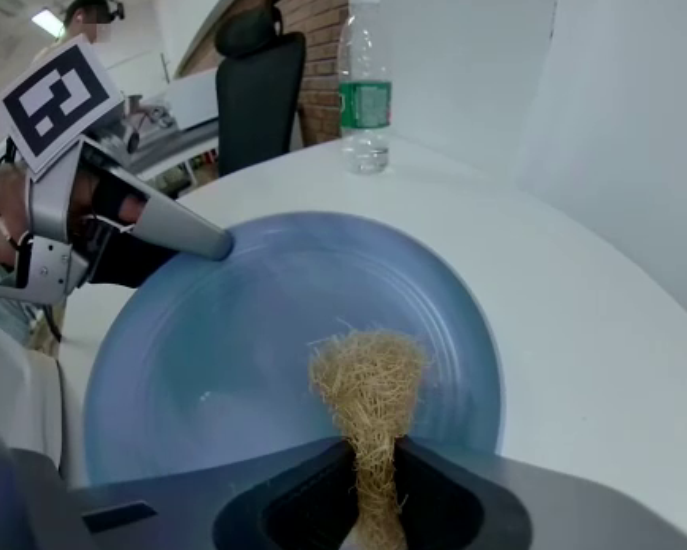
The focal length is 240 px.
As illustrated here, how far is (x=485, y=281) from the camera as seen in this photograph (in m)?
0.171

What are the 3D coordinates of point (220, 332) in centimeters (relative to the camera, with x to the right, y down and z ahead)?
(-9.1, 4.0, 16.8)

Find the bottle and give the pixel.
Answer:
[364, 80]

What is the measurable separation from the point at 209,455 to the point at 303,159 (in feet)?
1.356

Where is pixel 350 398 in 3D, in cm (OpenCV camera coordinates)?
(0.2, 5.1, 9.2)

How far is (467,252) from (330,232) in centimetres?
11.9

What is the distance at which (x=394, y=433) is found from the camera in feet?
0.286

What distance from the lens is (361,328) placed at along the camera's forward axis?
0.151 m

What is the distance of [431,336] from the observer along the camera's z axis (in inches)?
5.08

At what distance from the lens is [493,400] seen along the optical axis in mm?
88

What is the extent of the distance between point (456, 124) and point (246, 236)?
36.3cm

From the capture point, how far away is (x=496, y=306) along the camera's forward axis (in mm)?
153

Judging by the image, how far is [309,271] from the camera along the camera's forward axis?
185 mm

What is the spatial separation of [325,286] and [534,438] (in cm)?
16.6

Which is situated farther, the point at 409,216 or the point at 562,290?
the point at 409,216

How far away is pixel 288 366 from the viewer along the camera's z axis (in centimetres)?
14.9

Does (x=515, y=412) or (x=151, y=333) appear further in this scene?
(x=151, y=333)

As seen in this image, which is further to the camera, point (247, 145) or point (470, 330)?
point (247, 145)
